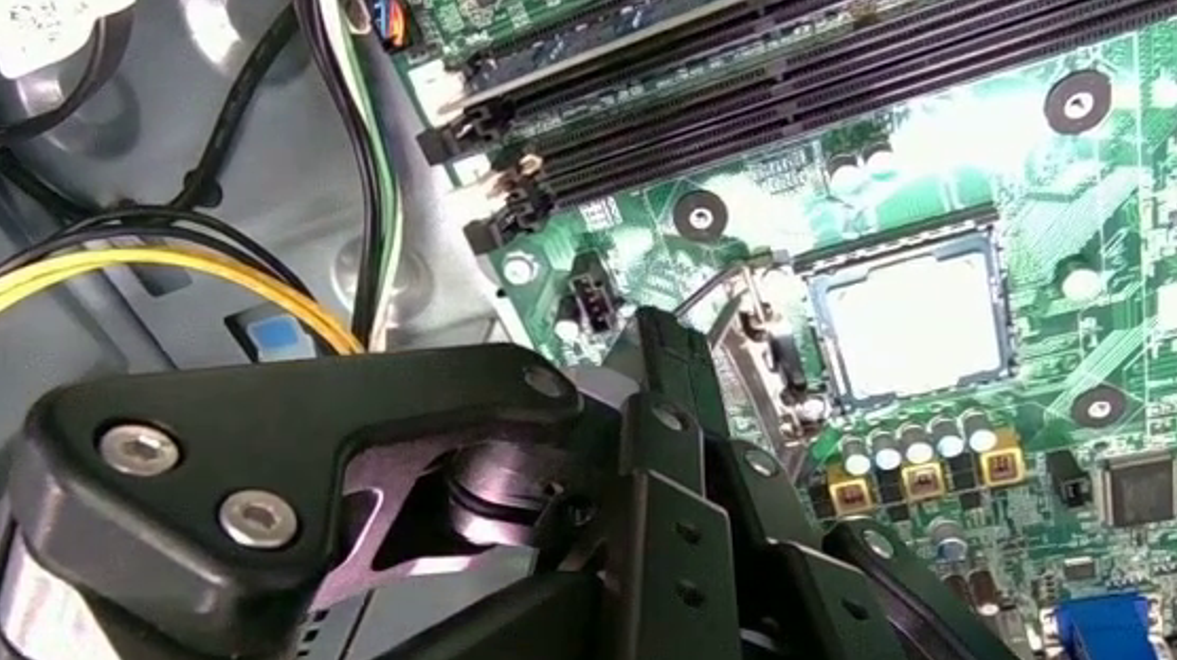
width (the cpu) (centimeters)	4
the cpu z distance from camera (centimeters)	19
